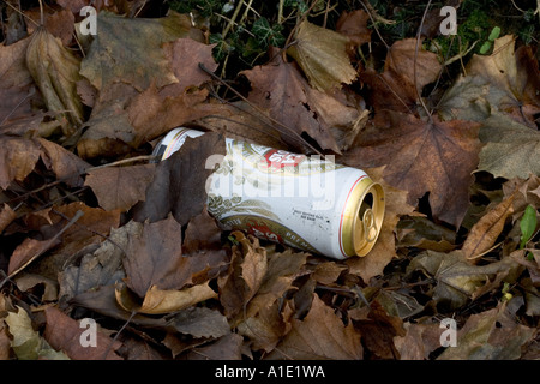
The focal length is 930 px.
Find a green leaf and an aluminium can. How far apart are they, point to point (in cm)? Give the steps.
Green leaf: pixel (527, 225), depth ≈ 60.8 cm
Aluminium can: pixel (291, 197), depth ≈ 60.4 cm
Offset across the image ≈ 15.6 cm
Depth offset = 60.8 - 60.4 = 0.4 cm
Straight-line distance = √(offset across the image² + depth offset²) = √(15.6² + 0.4²) = 15.6 cm
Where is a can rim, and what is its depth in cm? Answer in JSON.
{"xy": [357, 223], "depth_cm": 59.8}
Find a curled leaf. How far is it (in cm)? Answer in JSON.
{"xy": [55, 77], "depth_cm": 64.0}
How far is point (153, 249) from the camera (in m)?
0.566
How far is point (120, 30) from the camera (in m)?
0.649
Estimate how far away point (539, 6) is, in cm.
68.3
